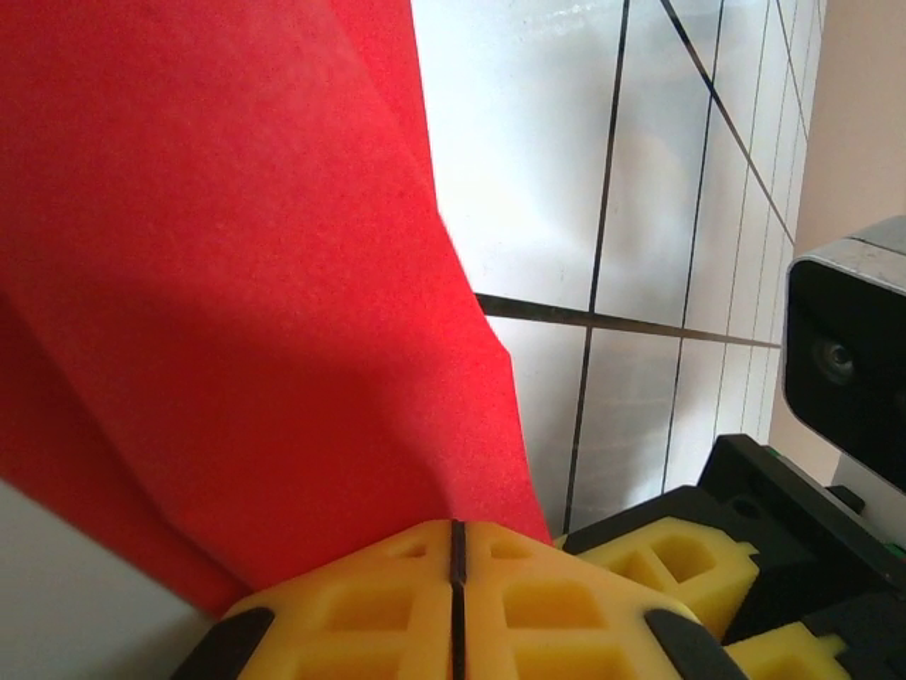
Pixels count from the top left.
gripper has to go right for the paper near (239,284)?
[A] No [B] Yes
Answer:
[A]
